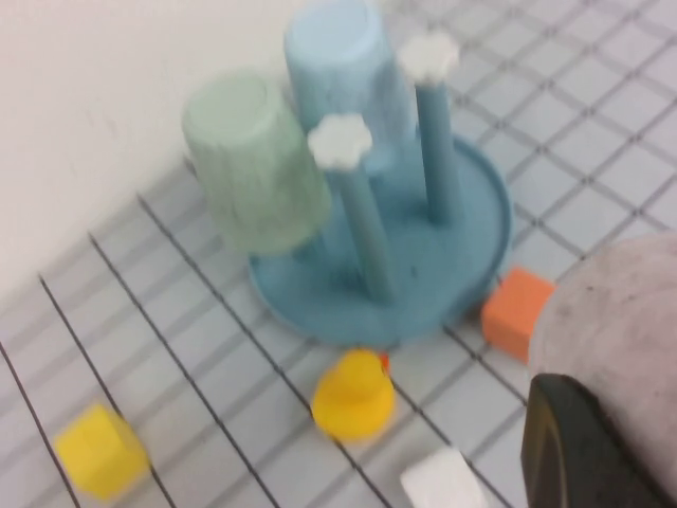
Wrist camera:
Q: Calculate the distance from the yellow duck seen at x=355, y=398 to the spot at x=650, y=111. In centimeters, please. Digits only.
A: 31.0
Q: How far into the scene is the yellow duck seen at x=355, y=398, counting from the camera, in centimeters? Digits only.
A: 37.6
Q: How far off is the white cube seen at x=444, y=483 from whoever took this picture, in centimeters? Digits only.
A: 33.1
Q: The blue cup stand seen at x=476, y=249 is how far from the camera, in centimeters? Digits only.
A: 44.2
